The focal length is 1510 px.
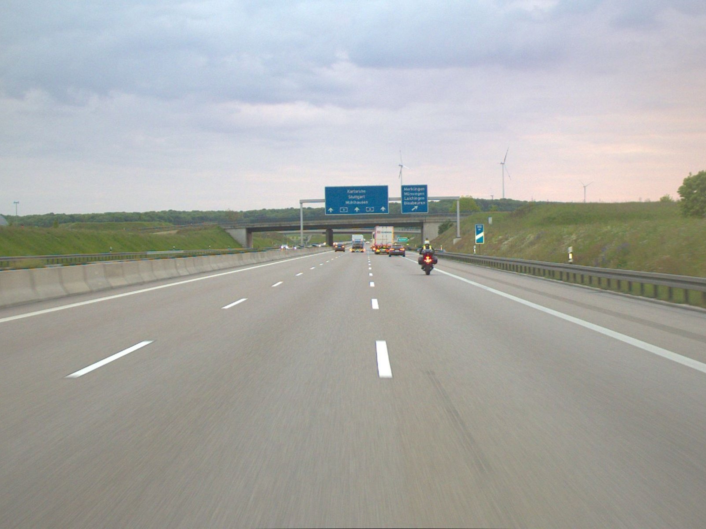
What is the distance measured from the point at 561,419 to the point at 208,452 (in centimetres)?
361

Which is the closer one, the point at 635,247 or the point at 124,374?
the point at 124,374

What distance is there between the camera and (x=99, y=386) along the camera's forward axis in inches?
624

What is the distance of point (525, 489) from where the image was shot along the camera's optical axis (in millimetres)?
9336

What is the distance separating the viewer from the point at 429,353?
67.8 feet

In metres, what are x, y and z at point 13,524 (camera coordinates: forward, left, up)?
(8.19, 1.83, -1.39)

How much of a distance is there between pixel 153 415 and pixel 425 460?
11.1 feet

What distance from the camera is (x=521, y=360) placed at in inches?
767

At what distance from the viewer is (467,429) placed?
1229 centimetres

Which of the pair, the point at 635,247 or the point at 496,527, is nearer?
the point at 496,527

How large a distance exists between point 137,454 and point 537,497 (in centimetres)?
317

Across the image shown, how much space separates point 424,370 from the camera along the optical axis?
59.2ft

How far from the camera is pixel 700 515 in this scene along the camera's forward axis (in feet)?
28.0

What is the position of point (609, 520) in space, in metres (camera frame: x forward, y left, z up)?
(8.32, -1.41, -1.40)

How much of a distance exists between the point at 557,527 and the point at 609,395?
712cm

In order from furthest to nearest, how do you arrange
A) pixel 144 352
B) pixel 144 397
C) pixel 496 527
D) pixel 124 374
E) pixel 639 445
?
1. pixel 144 352
2. pixel 124 374
3. pixel 144 397
4. pixel 639 445
5. pixel 496 527

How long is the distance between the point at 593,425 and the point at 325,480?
3.72 m

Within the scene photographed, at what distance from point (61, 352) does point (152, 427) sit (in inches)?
327

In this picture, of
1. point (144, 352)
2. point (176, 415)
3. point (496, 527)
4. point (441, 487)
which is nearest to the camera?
point (496, 527)

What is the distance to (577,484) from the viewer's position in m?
9.58

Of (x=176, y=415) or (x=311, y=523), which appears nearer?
(x=311, y=523)

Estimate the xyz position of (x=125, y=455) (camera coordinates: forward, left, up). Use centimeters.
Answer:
(1081, 163, -135)

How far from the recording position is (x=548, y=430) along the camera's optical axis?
40.4 ft
